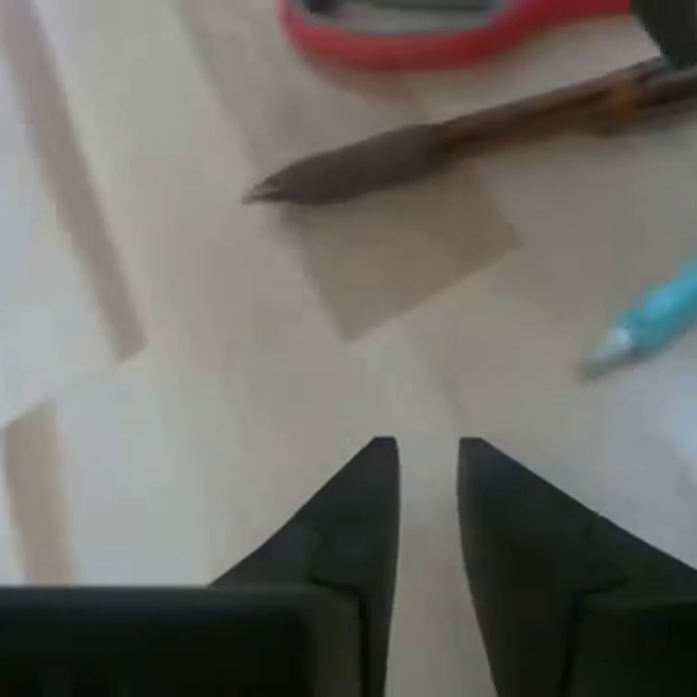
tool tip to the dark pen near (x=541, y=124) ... 9.2cm
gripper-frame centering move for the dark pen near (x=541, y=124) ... 3.2cm right, then 5.4cm up
